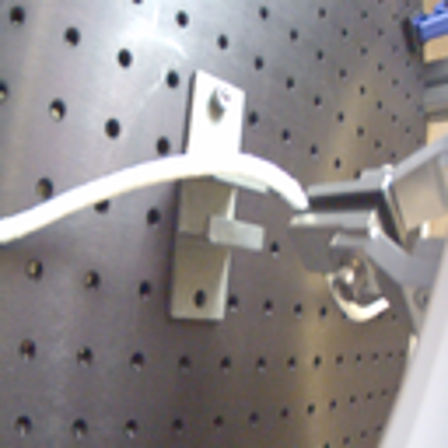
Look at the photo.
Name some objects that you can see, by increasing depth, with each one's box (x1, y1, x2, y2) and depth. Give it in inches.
1. metal bracket: [172, 70, 262, 322]; 5.8 in
2. metal pegboard: [0, 0, 424, 448]; 5.9 in
3. blue plastic part: [413, 0, 448, 42]; 11.7 in

